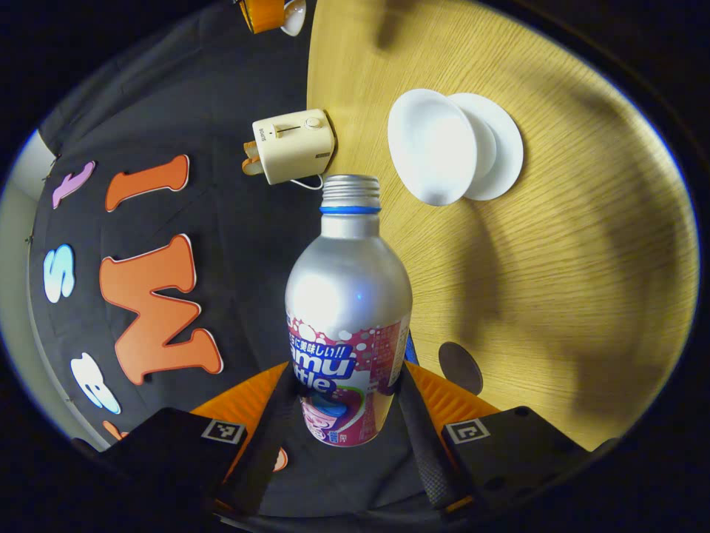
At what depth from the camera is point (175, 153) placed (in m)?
0.414

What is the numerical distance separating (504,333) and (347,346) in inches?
6.81

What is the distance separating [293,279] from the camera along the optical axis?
9.9 centimetres

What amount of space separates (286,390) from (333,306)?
62 millimetres

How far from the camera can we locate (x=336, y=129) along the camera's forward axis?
1.288 ft

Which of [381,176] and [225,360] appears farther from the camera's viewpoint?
[225,360]

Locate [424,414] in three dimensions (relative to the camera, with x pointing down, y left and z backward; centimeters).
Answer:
(7.2, -3.1, -8.0)

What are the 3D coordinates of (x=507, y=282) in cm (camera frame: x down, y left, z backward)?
(1.4, -12.6, -16.5)

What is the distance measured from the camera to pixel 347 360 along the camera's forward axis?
9.1cm

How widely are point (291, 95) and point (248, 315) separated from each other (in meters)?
0.664

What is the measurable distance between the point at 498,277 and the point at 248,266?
1.612ft

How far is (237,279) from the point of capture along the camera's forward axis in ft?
1.612

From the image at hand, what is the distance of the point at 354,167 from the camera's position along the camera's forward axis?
0.393 meters

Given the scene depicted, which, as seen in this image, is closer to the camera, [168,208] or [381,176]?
[381,176]

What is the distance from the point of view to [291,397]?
0.342 ft

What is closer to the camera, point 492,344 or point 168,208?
point 492,344

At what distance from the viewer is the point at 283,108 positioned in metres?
0.477

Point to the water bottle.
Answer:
[347, 303]
